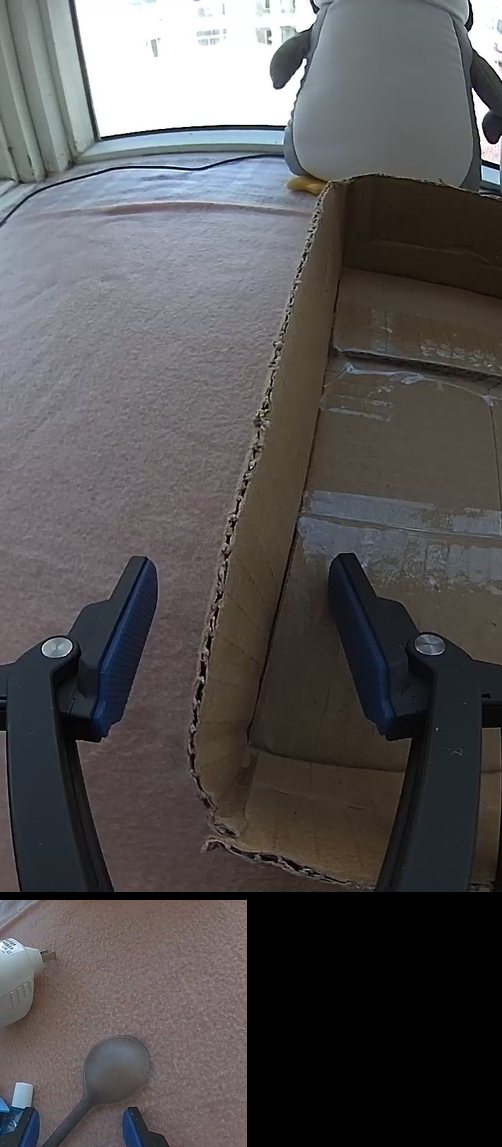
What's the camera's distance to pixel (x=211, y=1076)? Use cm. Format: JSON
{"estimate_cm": 11.2}
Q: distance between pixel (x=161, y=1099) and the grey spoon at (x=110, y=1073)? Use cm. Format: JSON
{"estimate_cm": 3.1}
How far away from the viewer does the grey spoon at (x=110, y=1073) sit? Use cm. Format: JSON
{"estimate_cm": 12.8}
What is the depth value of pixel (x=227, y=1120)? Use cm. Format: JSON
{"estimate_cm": 10.2}
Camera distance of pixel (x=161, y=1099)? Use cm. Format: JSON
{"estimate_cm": 11.8}
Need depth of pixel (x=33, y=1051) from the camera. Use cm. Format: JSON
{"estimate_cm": 15.8}
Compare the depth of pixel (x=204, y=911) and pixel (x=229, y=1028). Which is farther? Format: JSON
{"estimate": "pixel (x=204, y=911)"}
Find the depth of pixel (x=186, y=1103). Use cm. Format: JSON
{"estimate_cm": 11.2}
